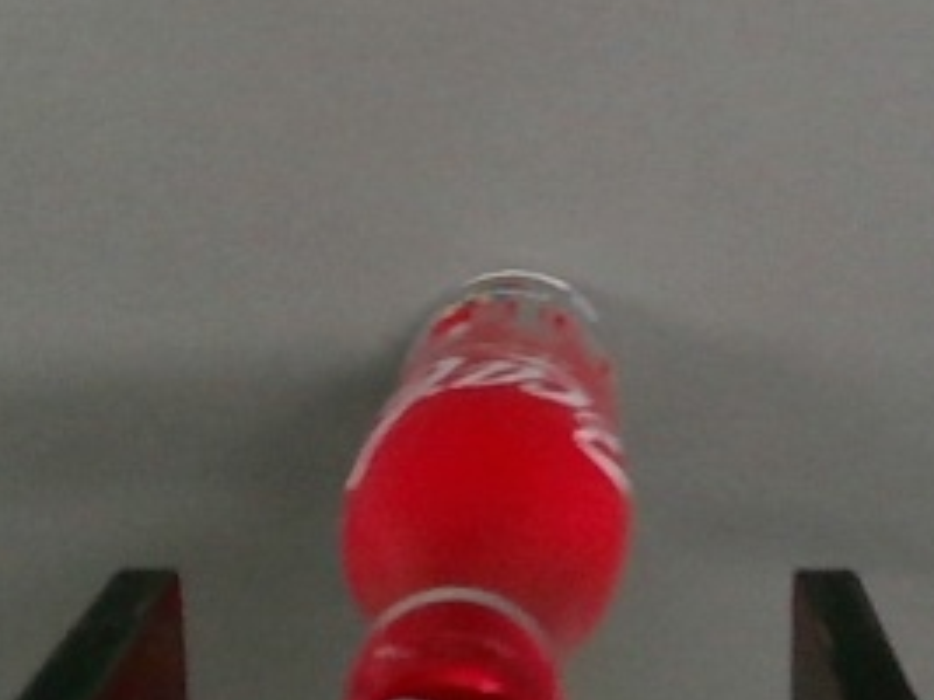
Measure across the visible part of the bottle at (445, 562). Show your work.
Actual span ≈ 4.5 cm
Edge pixels: (343, 561), (620, 565)
Apparent span = √((620 - 343)² + (565 - 561)²) = 277 px
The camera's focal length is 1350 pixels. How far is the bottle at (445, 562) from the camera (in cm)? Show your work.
Depth = focal length × actual span / apparent span = 1350 × 4.5 / 277 = 21.9 cm
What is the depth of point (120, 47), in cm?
33.9
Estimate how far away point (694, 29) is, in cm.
33.8
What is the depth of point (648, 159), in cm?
34.1
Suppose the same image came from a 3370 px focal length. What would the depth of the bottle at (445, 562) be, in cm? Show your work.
Depth = focal length × actual span / apparent span = 3370 × 4.5 / 277 = 54.7 cm
